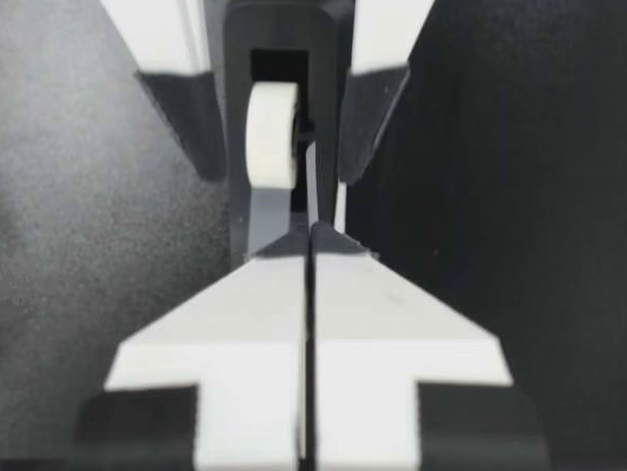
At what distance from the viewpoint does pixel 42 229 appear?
1.249 ft

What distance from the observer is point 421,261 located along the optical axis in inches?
14.30

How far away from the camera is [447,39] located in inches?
13.44

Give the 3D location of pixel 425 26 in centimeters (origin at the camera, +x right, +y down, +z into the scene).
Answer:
(5.7, -10.7, 34.2)

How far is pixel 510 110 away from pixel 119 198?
0.217 m

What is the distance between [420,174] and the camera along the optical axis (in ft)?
1.164

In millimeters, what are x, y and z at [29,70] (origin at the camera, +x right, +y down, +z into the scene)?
(-156, -91, 364)

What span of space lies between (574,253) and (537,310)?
36mm

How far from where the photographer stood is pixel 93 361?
15.42 inches

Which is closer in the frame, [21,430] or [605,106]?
[605,106]

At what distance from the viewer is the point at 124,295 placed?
383 millimetres

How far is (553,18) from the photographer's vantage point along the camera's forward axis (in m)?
0.336

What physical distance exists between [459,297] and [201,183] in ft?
0.509

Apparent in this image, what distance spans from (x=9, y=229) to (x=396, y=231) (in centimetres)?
22.2

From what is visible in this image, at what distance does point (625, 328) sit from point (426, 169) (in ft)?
0.454

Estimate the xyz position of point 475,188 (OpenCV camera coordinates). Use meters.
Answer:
(0.086, -0.025, 0.353)

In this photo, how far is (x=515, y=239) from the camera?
35.6 cm

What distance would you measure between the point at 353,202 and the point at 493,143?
7.9 cm

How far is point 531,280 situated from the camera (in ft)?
1.180
